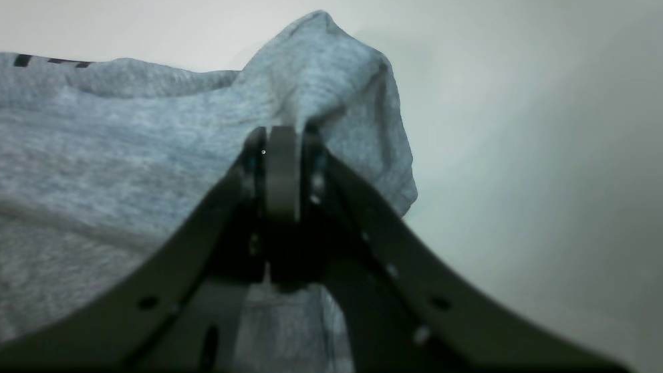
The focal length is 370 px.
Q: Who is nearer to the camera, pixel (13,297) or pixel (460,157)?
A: pixel (13,297)
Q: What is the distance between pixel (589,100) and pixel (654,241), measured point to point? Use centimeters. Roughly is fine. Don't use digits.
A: twelve centimetres
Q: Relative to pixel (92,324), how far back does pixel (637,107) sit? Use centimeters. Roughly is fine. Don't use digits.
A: twenty-two centimetres
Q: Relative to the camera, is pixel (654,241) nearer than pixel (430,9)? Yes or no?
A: no
